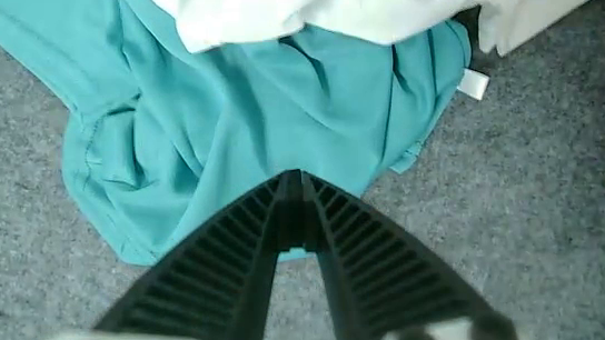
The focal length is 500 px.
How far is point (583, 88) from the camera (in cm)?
23.9
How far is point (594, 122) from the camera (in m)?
0.24
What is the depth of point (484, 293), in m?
0.26
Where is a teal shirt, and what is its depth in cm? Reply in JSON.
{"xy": [257, 110], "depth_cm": 24.3}
